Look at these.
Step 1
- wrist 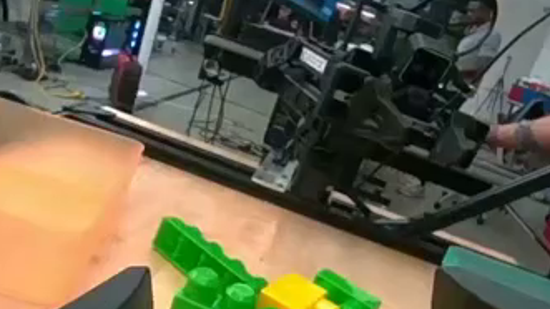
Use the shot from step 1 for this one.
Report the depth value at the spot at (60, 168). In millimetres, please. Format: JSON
{"value_mm": 576}
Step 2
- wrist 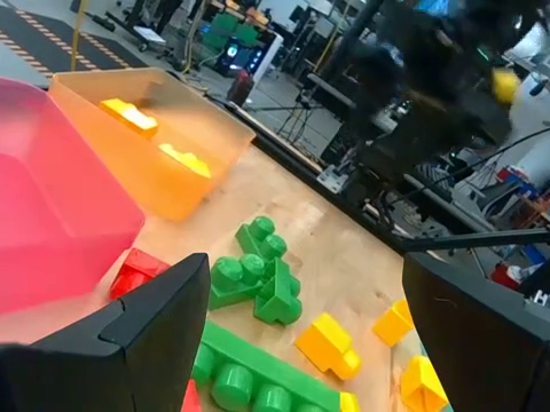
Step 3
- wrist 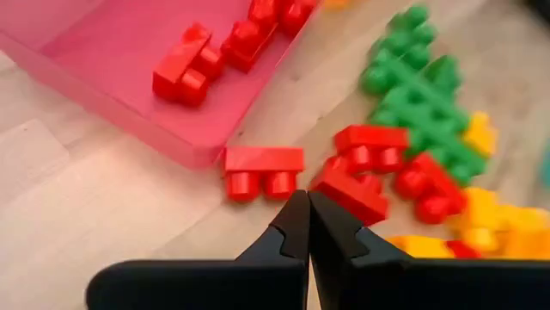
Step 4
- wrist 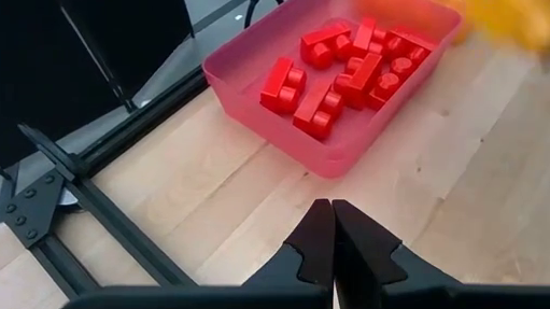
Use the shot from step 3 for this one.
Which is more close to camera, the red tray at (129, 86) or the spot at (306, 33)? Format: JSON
{"value": "red tray at (129, 86)"}
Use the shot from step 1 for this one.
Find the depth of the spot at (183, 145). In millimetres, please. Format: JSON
{"value_mm": 801}
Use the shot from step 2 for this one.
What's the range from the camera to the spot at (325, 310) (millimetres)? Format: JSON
{"value_mm": 417}
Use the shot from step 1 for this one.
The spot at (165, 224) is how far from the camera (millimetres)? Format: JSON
{"value_mm": 500}
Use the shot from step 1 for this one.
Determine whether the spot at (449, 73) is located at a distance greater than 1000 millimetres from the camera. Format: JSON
{"value": false}
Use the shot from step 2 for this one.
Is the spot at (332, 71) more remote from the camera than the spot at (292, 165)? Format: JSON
{"value": true}
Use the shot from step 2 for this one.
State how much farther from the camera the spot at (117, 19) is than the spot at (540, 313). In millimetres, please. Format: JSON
{"value_mm": 3842}
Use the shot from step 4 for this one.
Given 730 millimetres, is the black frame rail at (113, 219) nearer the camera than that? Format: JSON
{"value": true}
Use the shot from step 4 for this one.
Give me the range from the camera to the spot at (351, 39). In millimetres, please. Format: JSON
{"value_mm": 481}
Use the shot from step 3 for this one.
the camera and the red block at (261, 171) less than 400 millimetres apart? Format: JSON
{"value": true}
